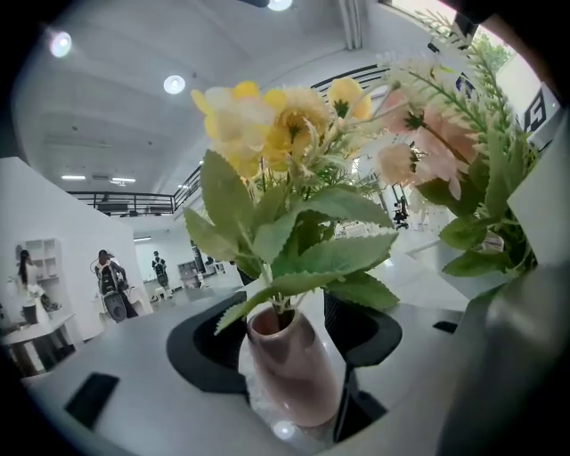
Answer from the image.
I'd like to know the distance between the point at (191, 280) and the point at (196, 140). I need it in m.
Measured point to point, the point at (191, 280) and the point at (196, 140) are 5.36 m apart.

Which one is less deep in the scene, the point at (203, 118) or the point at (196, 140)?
Comparing the point at (203, 118) and the point at (196, 140), the smaller distance from the camera belongs to the point at (203, 118).

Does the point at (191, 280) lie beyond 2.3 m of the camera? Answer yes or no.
yes

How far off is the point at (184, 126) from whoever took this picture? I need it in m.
From where the picture was taken, the point at (184, 126) is about 3.24 m away.

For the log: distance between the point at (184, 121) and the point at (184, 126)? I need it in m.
Going straight from the point at (184, 121) to the point at (184, 126) covers 0.17 m.

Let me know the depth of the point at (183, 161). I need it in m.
The scene depth at the point at (183, 161) is 4.49 m.

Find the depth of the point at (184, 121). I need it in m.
The scene depth at the point at (184, 121) is 3.11 m.

